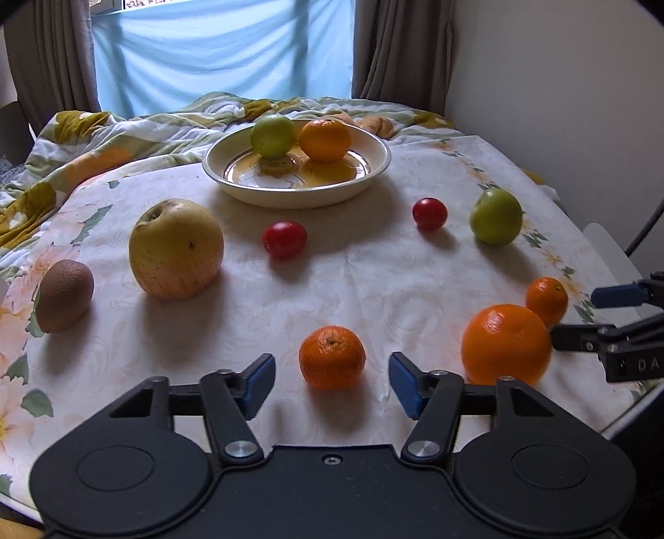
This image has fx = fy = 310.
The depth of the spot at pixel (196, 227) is 7.0in.
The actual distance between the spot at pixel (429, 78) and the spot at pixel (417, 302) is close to 56.1in.
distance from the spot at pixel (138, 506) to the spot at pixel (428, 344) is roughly 6.9in
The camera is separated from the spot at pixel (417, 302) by 8.2in.
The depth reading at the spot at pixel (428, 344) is 7.3in.
